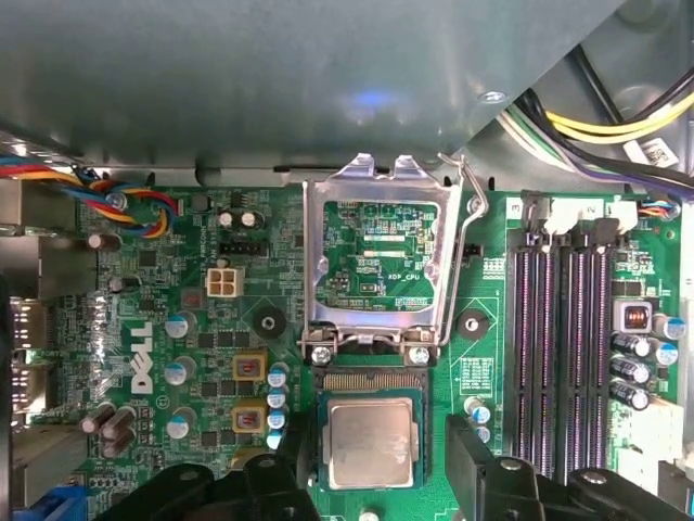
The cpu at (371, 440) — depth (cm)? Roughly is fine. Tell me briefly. That's 15 centimetres.
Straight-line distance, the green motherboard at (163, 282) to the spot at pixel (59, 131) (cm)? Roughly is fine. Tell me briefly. Roughly 6 centimetres in a straight line.
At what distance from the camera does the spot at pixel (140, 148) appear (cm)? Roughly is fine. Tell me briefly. Around 14 centimetres.
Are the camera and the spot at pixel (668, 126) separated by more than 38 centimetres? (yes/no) No.
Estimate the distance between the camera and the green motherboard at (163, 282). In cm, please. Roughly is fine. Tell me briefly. Around 16 centimetres.
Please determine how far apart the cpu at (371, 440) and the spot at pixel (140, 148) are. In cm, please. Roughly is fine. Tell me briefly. Around 13 centimetres.
